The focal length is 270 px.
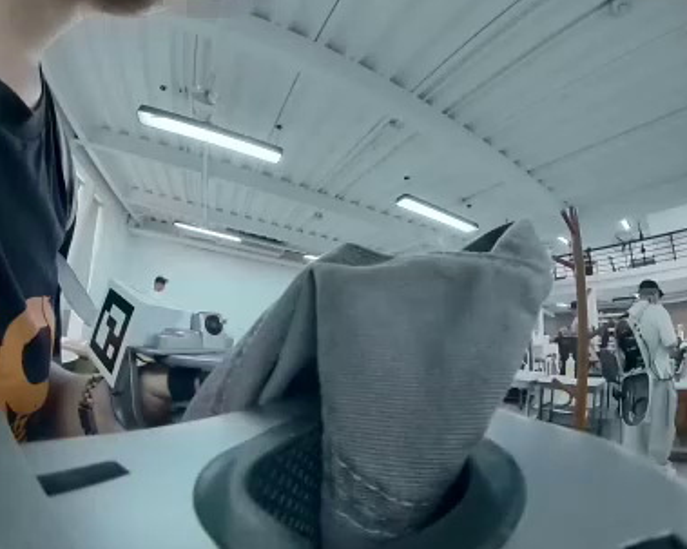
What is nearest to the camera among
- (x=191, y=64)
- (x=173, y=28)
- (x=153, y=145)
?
(x=173, y=28)

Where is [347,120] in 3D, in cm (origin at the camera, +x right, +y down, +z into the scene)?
(1.0, -126.6, 204.1)

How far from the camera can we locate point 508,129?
5.855 ft

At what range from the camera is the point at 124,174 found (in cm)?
318.8

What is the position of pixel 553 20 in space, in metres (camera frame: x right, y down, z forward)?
(1.111, -1.356, 0.842)

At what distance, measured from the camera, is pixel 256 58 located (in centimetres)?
149.0

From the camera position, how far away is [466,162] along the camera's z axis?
2.354 meters

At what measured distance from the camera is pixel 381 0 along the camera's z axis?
1016mm

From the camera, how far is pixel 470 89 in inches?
59.00

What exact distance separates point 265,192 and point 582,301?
3.236 meters

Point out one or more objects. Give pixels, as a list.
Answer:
- cap (394,350)
- coat rack (579,314)

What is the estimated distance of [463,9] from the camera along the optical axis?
0.964 m

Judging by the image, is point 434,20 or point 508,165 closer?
point 434,20

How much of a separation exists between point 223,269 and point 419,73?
13.541ft

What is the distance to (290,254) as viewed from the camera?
4933 millimetres

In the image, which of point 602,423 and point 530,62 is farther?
point 602,423

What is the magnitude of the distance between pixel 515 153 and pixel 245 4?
2413 mm

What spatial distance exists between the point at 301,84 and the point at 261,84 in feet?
1.018
